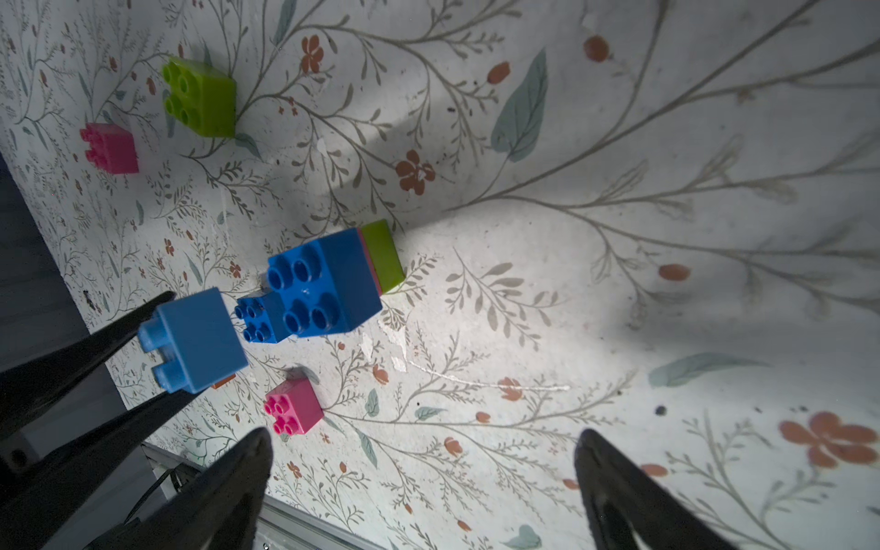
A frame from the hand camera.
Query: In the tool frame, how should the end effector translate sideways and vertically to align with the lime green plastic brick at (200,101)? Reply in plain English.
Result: Shift 12.9 cm left and 8.9 cm up.
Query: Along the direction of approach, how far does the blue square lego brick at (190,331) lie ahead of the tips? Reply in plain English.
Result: 2.6 cm forward.
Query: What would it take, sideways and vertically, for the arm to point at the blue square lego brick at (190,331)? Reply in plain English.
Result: Just 8.6 cm left and 2.0 cm up.
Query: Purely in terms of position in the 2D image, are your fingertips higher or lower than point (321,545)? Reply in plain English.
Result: The fingertips are higher in the 2D image.
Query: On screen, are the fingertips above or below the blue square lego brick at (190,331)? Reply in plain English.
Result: In the 2D image, the fingertips are below the blue square lego brick at (190,331).
